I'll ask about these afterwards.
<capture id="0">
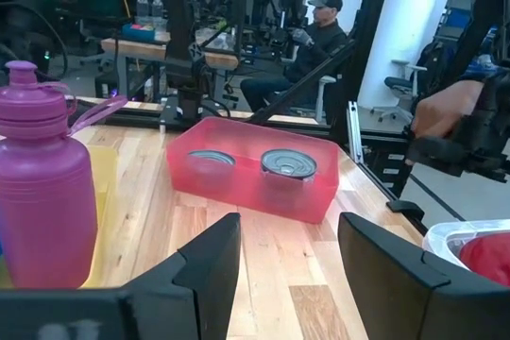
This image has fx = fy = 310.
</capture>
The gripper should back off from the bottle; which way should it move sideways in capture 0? right
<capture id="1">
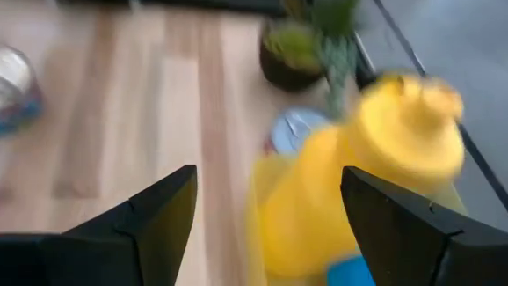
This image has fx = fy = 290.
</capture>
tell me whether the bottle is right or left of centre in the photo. right
